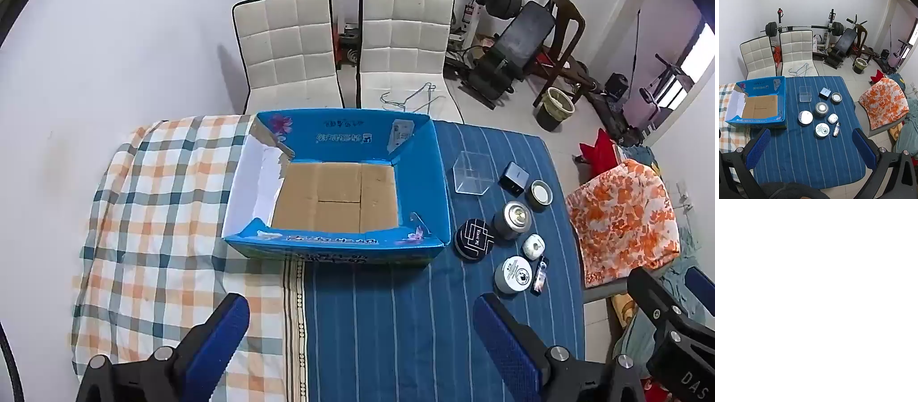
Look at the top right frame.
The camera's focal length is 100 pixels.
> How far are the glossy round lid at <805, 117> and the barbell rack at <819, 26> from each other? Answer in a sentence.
The estimated distance from the barbell rack at <819, 26> to the glossy round lid at <805, 117> is 182.4 centimeters.
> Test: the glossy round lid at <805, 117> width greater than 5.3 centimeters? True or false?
True
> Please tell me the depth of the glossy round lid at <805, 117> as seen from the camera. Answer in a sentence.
The scene depth at the glossy round lid at <805, 117> is 48.9 centimeters.
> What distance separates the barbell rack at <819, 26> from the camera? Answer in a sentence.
The z-distance from the camera to the barbell rack at <819, 26> is 149.3 centimeters.
